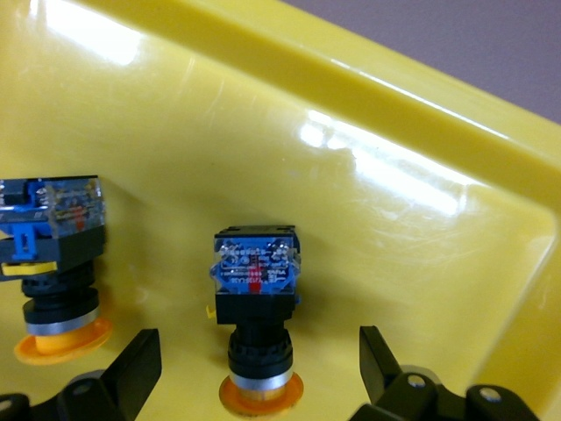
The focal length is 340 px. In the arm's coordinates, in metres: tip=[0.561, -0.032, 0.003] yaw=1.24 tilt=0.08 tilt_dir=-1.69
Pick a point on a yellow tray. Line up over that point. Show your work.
Yellow tray: pixel (216, 114)
Spot straight below the gripper: (260, 335)
Offset right in the image ~ -0.018 m
Offset up in the image ~ 0.105 m
Image right, in the arm's axes = (cos(yaw), sin(yaw)) = (cos(1.24), sin(1.24)) = (0.325, 0.946)
Image up, in the arm's axes = (-sin(yaw), cos(yaw)) = (-0.946, 0.325)
Move = offset right * image right + offset up * image up = -0.018 * (0.325, 0.946) + 0.105 * (-0.946, 0.325) = (-0.105, 0.017) m
New position = tip + move = (0.561, -0.032) + (-0.105, 0.017) = (0.456, -0.015) m
Length of the move = sqrt((-0.105)**2 + 0.017**2) = 0.106 m
Already lined up (within 0.02 m)? 0.106 >= 0.02, so no
